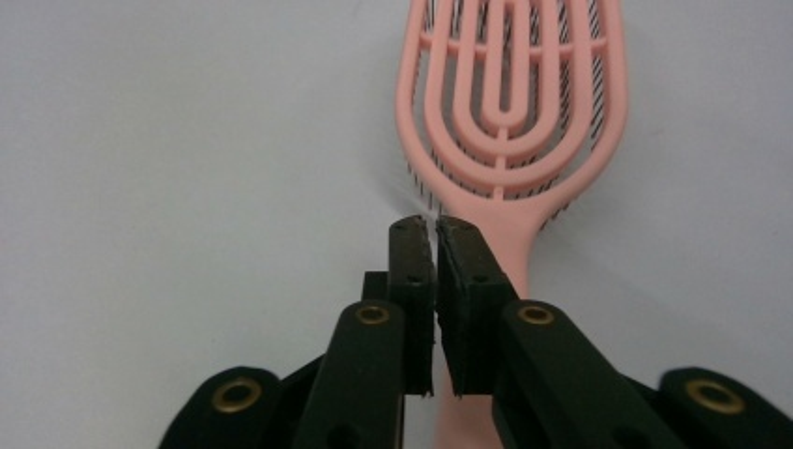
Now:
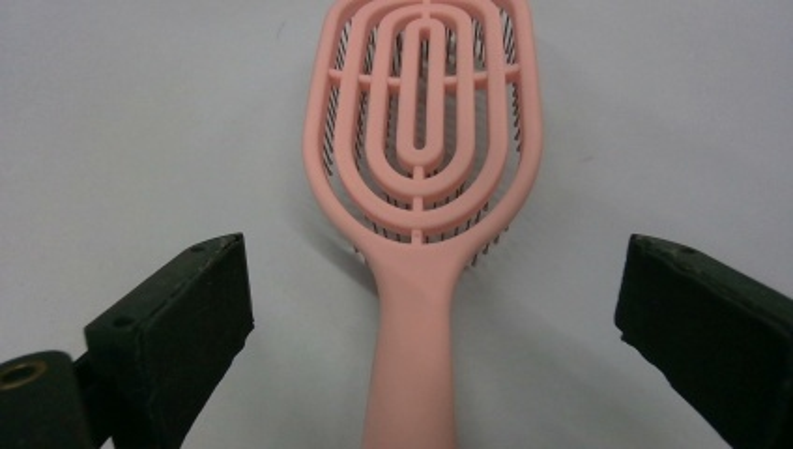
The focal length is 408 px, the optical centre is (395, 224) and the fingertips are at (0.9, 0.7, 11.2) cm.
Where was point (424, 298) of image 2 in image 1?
[505, 251]
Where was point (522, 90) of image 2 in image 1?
[609, 64]
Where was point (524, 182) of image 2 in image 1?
[605, 152]
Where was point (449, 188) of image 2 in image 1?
[532, 150]
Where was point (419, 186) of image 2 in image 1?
[503, 146]
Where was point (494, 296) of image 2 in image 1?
[565, 256]
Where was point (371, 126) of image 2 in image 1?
[458, 88]
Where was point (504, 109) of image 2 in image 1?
[589, 81]
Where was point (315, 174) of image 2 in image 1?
[405, 128]
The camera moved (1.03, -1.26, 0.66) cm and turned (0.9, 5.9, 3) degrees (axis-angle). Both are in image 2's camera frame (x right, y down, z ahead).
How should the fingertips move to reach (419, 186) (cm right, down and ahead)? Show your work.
Match in image 1: (503, 146)
Lens distortion: small
With the camera's turn undone = (503, 146) rotated by (-0.9, -5.9, -3) degrees = (455, 150)
Shift in x = 455 - 419 = 36 px
Pixels from centre = 455 - 395 = 60 px
Depth = (focal length · move right - pixels from centre · move ahead) / shift = (408 · 1.03 - 60 · 0.66) / 36 = (420.24 - 39.6) / 36 = 380.64 / 36 = 10.6 cm
Right of the camera = (x - centre x) · depth / focal length = (419 - 395) · 10.6 / 408 = 0.6 cm
Down from the camera = (y - centre y) · depth / focal length = (186 - 224) · 10.6 / 408 = -1.0 cm
From the fingertips = (right, down, depth) - fingertips = (0.6, -1.0, 10.6) - (0.9, 0.7, 11.2) = (-0.3, -1.7, -0.6) cm
Between the fingers? maybe
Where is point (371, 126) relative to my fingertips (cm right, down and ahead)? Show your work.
Match in image 1: (458, 88)
Lens distortion: small
With the camera's turn undone = (458, 88) rotated by (-0.9, -5.9, -3) degrees = (408, 94)
Shift in x = 408 - 371 = 37 px
Pixels from centre = 408 - 395 = 13 px
Depth = (focal length · move right - pixels from centre · move ahead) / shift = (408 · 1.03 - 13 · 0.66) / 37 = (420.24 - 8.58) / 37 = 411.66 / 37 = 11.1 cm
Right of the camera = (x - centre x) · depth / focal length = (371 - 395) · 11.1 / 408 = -0.7 cm
Down from the camera = (y - centre y) · depth / focal length = (126 - 224) · 11.1 / 408 = -2.7 cm
From the fingertips = (right, down, depth) - fingertips = (-0.7, -2.7, 11.1) - (0.9, 0.7, 11.2) = (-1.6, -3.4, -0.1) cm
Between the fingers? no
